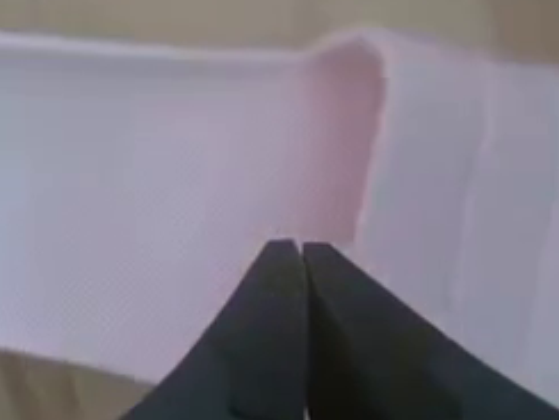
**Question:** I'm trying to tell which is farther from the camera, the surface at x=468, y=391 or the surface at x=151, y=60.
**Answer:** the surface at x=151, y=60

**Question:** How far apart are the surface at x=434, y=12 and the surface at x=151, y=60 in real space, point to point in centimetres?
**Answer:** about 9.0 centimeters

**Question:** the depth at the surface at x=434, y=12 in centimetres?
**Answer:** about 22.5 centimeters

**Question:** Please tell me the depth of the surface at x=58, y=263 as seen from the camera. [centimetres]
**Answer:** about 18.7 centimeters

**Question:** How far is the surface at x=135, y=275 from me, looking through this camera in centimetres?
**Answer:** about 18.8 centimeters

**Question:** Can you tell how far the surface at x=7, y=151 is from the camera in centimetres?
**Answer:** about 18.7 centimeters

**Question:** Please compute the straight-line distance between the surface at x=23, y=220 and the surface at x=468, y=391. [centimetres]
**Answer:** about 14.7 centimeters

